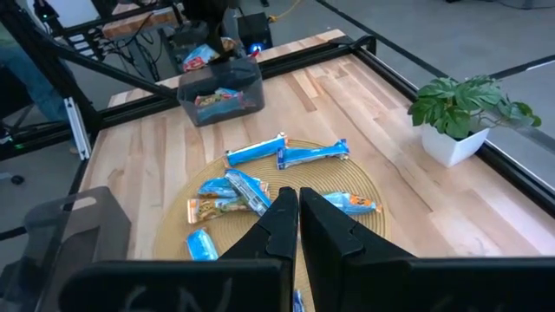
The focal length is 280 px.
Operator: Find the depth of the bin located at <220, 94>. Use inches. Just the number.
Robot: 27.3
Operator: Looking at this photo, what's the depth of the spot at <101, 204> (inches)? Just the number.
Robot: 18.5
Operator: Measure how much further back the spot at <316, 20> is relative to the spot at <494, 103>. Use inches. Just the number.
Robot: 115.1
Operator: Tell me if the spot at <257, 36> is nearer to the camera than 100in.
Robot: yes
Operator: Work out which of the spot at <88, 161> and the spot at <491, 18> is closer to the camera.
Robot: spot at <88, 161>
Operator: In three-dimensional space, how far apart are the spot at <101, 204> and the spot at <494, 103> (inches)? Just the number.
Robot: 23.9
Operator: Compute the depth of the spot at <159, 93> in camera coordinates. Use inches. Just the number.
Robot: 28.4
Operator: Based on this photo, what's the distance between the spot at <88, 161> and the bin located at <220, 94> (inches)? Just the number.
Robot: 13.6
